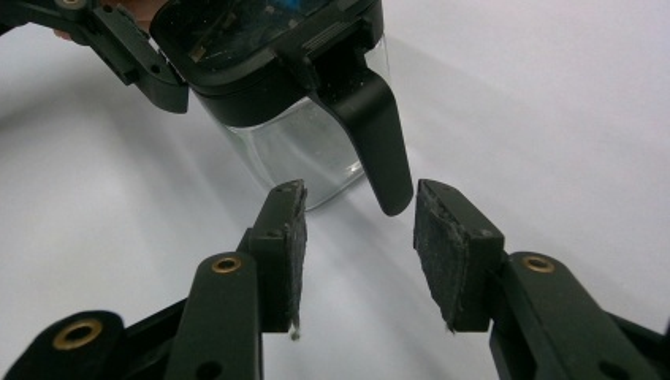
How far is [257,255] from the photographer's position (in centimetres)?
7.1

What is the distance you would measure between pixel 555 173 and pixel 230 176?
6.50 inches

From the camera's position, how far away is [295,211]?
84 millimetres

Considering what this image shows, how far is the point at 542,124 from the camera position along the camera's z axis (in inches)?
6.64

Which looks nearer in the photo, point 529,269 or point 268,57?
point 529,269

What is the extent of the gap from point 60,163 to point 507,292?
292mm

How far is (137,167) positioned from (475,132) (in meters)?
0.206

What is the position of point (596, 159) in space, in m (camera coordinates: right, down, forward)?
(0.116, -0.014, 0.153)

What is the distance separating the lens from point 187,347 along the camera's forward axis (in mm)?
49

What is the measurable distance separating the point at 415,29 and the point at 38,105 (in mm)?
320

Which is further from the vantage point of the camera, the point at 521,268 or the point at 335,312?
the point at 335,312

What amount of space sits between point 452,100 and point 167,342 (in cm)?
17.8

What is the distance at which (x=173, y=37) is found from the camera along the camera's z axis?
0.408ft

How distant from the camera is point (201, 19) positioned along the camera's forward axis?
5.00 inches

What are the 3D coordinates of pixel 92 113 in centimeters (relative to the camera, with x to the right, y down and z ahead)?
(-19.1, -6.1, 26.8)

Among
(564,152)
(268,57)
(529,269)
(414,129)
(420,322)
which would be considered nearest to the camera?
(529,269)

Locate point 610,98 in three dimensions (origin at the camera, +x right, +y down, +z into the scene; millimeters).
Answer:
(134, -44, 167)

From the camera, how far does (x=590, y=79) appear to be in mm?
176

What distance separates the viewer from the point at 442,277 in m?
0.082

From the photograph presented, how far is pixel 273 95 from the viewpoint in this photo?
10.8 cm

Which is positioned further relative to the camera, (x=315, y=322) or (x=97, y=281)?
(x=97, y=281)

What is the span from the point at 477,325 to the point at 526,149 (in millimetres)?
116

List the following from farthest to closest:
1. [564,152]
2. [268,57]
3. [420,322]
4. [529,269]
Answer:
[564,152] > [420,322] > [268,57] > [529,269]
